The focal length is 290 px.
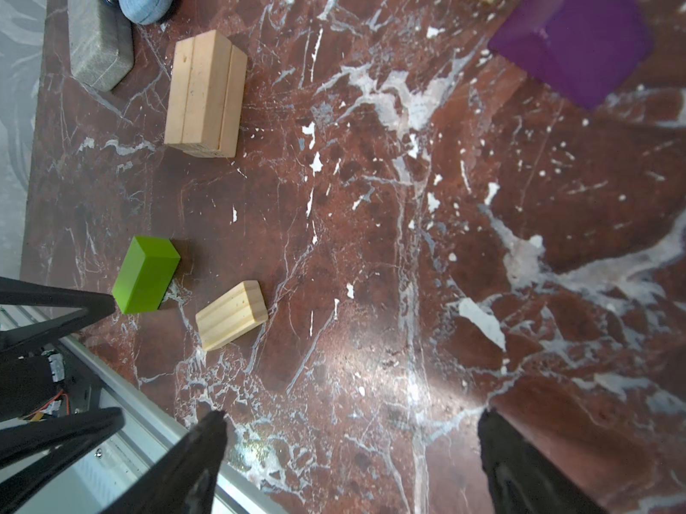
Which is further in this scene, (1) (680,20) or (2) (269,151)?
(2) (269,151)

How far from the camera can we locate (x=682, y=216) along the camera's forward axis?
0.107m

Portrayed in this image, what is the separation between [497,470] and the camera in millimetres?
82

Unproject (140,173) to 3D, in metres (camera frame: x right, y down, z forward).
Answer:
(-0.213, -0.083, 0.311)

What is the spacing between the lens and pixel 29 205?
1.619ft

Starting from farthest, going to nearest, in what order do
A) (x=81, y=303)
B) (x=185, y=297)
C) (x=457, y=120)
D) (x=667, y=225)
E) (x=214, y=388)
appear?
(x=185, y=297) > (x=214, y=388) > (x=81, y=303) > (x=457, y=120) > (x=667, y=225)

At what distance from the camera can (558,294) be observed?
0.125 meters

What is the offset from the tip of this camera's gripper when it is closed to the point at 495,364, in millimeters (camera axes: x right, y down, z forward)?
(72, -3, 42)

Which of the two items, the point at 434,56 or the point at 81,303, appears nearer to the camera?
the point at 434,56

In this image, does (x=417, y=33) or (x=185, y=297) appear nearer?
(x=417, y=33)

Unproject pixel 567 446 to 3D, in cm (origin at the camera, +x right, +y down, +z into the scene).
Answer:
(9.6, 7.6, 12.1)

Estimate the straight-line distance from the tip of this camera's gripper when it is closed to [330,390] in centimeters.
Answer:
9.3

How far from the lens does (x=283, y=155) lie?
210 millimetres

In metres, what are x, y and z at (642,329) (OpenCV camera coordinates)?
(0.118, 0.026, 0.111)

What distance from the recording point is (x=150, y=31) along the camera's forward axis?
311mm

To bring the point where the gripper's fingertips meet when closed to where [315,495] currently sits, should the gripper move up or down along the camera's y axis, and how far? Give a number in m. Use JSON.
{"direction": "down", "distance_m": 0.092}

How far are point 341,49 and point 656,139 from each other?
0.548ft

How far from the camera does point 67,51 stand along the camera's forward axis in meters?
0.430

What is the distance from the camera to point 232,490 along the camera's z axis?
22.3cm

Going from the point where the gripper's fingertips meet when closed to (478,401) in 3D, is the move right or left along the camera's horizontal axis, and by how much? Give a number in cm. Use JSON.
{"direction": "right", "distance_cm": 6.5}

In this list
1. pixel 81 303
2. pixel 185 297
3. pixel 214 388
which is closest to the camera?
pixel 81 303

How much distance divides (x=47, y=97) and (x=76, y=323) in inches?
18.91

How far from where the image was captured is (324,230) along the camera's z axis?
0.189 meters

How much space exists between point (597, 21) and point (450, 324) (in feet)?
0.421

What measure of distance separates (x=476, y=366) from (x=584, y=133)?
109mm

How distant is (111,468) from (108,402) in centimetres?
6.3

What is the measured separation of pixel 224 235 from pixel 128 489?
193 millimetres
